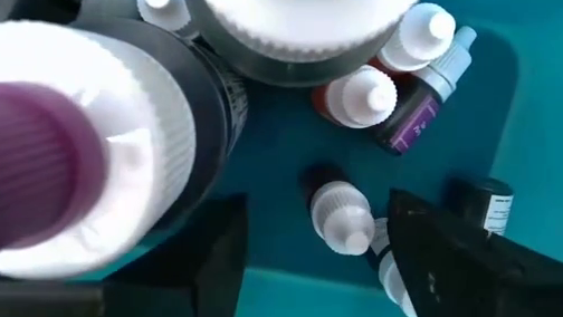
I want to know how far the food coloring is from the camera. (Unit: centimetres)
Roughly 8.8 centimeters.
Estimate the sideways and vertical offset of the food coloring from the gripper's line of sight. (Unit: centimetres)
Right: 0.7 centimeters, up: 3.4 centimeters.
